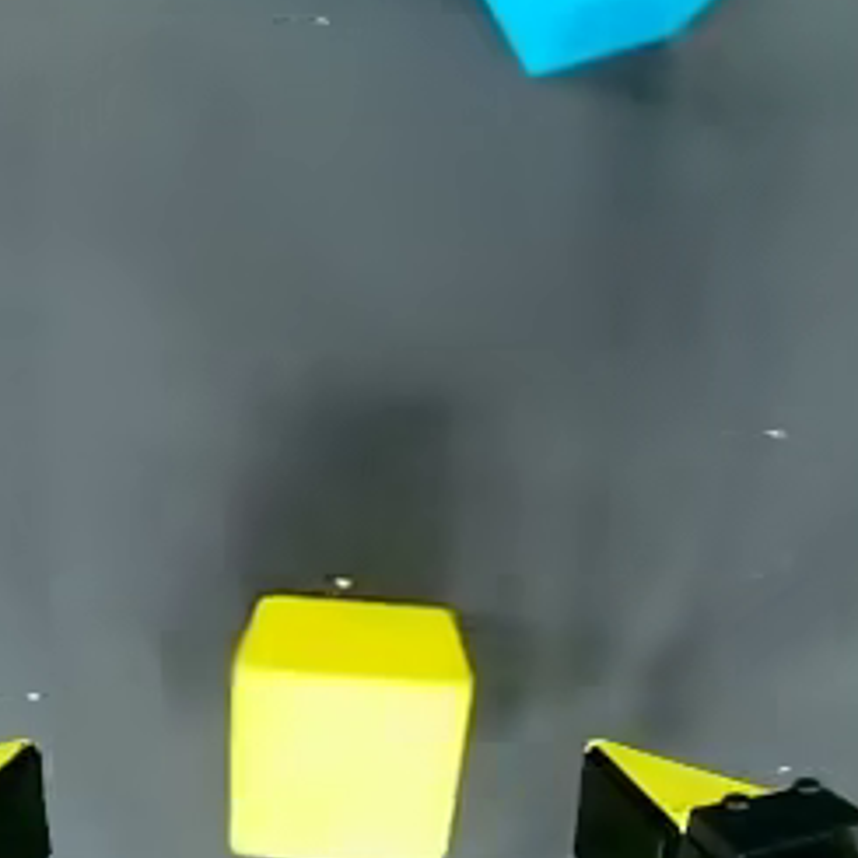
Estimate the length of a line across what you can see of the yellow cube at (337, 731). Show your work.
Actual span: about 2.9 cm
Edge pixels: (232, 723), (462, 742)
Span in the image = sqrt((462 - 232)^2 + (742 - 723)^2) = 231 px
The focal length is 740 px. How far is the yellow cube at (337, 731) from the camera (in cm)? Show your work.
Depth = focal length * actual span / span in the image = 740 * 2.9 / 231 = 9.3 cm
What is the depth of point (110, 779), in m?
0.13
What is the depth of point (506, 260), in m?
0.11
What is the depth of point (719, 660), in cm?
11.7
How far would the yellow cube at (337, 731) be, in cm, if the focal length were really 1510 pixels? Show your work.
Depth = focal length * actual span / span in the image = 1510 * 2.9 / 231 = 19.0 cm
